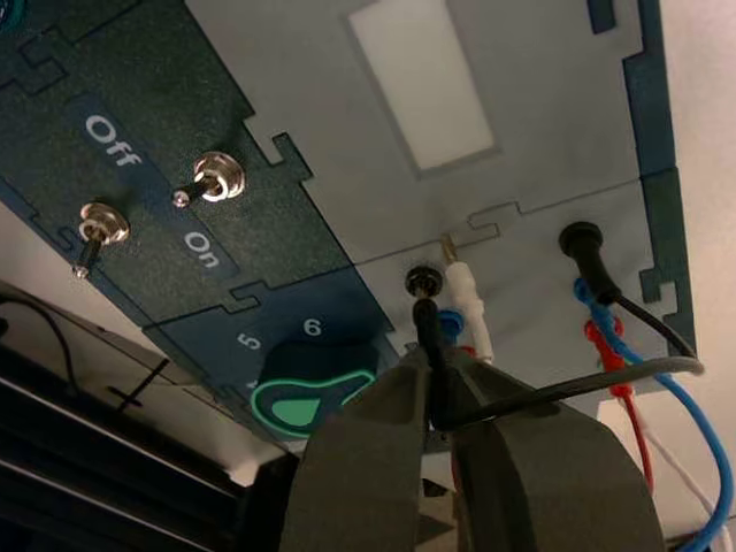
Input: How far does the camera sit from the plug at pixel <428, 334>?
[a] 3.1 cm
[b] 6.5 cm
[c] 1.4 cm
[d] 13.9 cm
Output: d
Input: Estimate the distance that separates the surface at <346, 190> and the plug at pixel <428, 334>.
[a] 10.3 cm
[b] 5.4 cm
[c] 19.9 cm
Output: b
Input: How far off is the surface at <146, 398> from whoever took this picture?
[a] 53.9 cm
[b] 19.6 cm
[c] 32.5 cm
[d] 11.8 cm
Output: a
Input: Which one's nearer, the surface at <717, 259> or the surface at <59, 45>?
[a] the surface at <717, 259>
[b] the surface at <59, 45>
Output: b
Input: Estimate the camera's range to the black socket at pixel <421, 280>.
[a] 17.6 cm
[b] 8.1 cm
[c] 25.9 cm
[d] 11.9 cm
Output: a
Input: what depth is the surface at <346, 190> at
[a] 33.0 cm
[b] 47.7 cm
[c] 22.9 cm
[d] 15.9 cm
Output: d
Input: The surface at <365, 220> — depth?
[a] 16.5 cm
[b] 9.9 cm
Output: a
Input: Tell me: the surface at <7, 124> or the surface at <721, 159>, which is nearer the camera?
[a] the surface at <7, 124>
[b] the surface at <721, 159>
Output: a
